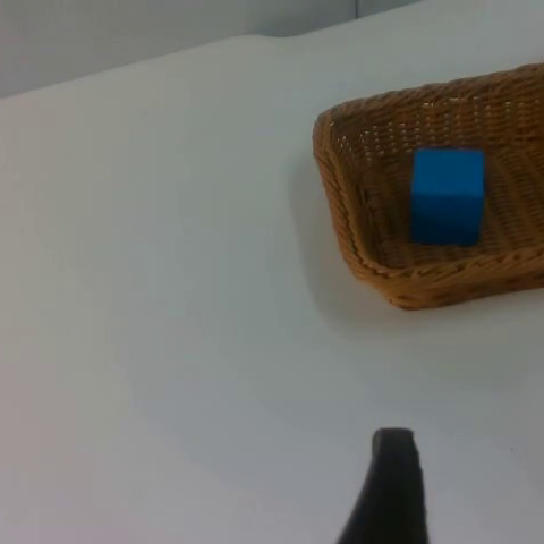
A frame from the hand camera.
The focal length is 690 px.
In a right-to-left scan of the image, is the blue cube near <448, 181> met after or before the midpoint?
before
Where would you grab the wicker basket near <530, 116>, its left or right side, to pull it in toward the middle of the image?
left
